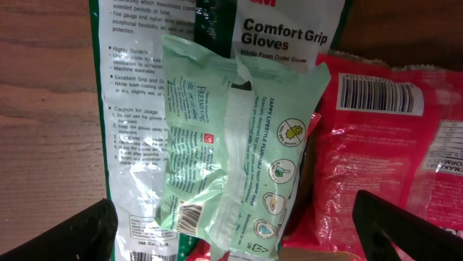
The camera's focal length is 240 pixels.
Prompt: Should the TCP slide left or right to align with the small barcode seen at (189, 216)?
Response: Left

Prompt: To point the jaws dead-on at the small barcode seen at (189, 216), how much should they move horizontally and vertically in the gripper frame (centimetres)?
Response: Left 2.4 cm / down 3.7 cm

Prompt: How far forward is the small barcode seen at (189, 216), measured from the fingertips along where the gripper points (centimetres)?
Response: 3.7 cm

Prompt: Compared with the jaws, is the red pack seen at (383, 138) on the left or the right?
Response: Right

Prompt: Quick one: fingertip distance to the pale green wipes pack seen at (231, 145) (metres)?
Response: 0.035 m

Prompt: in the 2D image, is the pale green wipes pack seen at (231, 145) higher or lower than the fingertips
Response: Higher

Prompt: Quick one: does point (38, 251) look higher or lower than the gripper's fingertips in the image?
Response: Lower

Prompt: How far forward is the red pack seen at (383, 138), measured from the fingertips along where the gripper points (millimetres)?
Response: 44 mm

